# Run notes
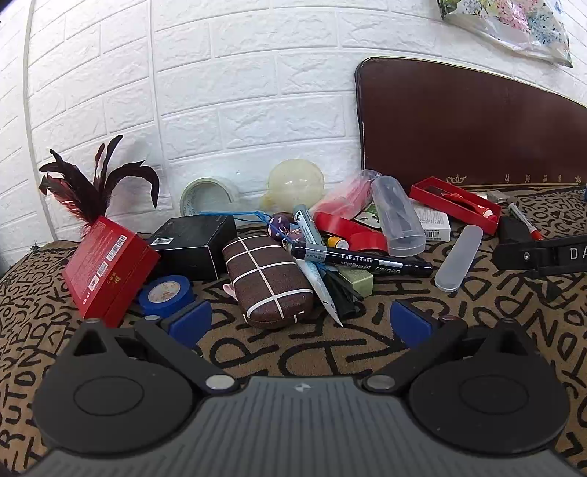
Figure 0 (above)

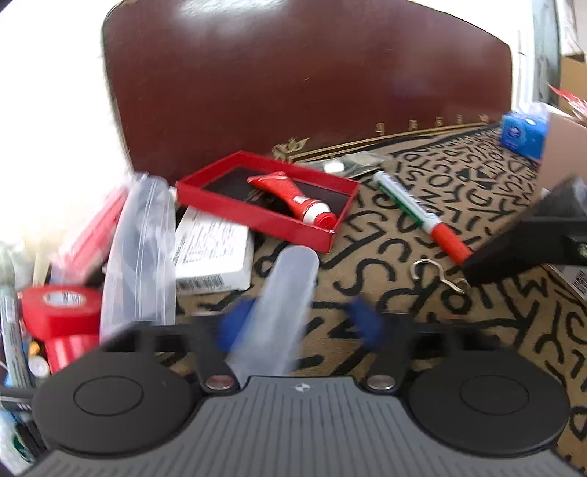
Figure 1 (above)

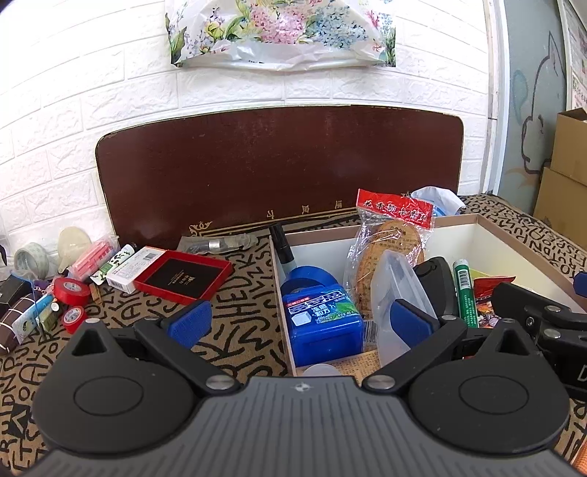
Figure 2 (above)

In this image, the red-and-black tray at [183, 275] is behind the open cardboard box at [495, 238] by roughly 0.131 metres.
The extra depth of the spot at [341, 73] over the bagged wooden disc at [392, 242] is 0.181 metres.
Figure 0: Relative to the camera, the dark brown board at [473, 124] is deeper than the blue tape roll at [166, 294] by 0.154 metres.
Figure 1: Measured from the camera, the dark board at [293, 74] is 0.273 metres away.
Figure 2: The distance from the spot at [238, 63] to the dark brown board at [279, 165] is 0.204 metres.
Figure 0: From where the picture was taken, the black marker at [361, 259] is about 0.230 metres away.
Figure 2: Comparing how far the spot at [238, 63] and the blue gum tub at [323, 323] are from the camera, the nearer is the blue gum tub at [323, 323].
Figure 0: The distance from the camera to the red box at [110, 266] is 0.203 metres.
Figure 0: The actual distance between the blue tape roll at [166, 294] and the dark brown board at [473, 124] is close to 0.531 metres.
